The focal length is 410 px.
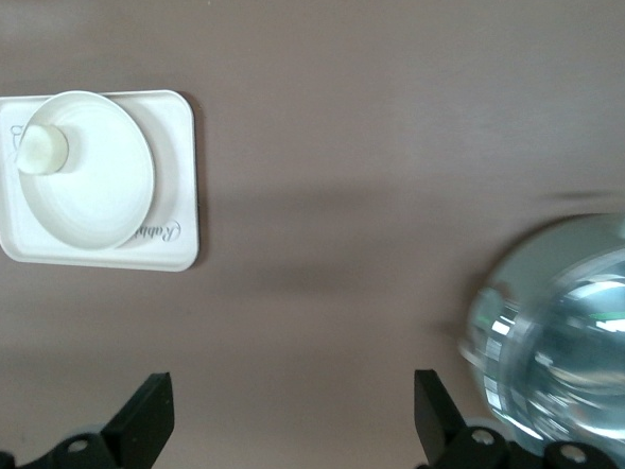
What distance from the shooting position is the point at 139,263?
0.538 m

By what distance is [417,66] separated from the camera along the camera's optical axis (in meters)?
0.422

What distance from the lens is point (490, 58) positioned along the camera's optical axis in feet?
1.326

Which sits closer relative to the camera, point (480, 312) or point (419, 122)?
point (480, 312)

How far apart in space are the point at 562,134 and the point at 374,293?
0.257 metres

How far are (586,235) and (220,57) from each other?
0.418m

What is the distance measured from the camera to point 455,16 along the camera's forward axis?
1.329ft

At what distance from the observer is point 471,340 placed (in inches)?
15.59

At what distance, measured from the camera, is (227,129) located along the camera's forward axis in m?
0.484

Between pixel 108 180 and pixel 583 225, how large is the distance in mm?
540

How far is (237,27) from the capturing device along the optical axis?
460mm

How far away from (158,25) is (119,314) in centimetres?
37.5

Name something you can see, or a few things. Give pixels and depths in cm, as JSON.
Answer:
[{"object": "tray", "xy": [179, 202], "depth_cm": 51.0}, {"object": "plate", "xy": [100, 179], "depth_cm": 53.3}, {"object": "bun", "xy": [46, 149], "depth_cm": 50.8}]

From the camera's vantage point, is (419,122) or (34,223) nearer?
(419,122)

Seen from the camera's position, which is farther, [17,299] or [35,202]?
[17,299]

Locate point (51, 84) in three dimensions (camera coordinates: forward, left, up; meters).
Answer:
(0.531, 0.338, 0.195)

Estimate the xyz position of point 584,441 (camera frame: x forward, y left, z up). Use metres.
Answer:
(0.384, -0.258, -0.197)

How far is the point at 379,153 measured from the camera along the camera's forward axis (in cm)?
44.7
